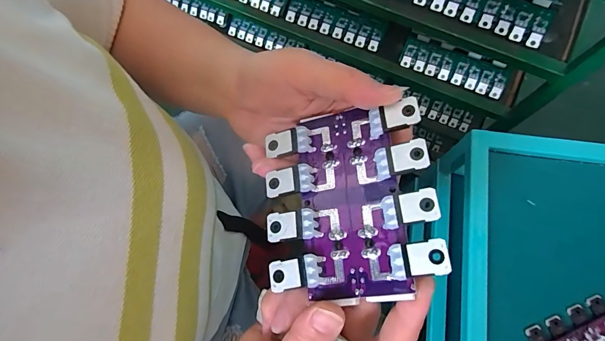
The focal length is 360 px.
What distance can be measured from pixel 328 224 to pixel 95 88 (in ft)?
0.501

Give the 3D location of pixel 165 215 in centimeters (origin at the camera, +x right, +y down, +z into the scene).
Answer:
(-8.8, 2.9, 23.4)

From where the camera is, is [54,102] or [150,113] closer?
[54,102]

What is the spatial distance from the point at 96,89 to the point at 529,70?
1.708 feet

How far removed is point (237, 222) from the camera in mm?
466

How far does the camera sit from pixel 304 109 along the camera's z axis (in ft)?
0.719

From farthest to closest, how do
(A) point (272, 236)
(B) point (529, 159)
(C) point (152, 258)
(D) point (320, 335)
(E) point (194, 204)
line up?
(B) point (529, 159) → (E) point (194, 204) → (C) point (152, 258) → (A) point (272, 236) → (D) point (320, 335)

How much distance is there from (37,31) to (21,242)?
0.106m

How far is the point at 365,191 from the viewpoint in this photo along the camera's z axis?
19.4 cm

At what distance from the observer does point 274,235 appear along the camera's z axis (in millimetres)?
198

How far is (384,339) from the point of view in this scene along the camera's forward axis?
0.596ft

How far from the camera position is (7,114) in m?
0.166

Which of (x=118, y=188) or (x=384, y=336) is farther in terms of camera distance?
(x=118, y=188)

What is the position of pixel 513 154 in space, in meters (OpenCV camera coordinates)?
(0.245, -0.019, 0.422)

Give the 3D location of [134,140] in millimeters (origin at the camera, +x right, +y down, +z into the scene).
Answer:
(-102, -18, 222)

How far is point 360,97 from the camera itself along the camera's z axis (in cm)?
19.6

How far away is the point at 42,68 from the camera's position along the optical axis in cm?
18.2

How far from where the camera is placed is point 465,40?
50.1cm

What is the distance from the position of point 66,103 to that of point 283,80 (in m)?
0.114

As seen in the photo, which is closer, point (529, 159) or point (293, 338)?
point (293, 338)

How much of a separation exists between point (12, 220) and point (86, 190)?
3.3 centimetres

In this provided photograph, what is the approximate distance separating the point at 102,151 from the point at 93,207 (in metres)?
0.031

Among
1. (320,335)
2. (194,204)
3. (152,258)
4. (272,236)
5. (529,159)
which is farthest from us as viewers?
(529,159)
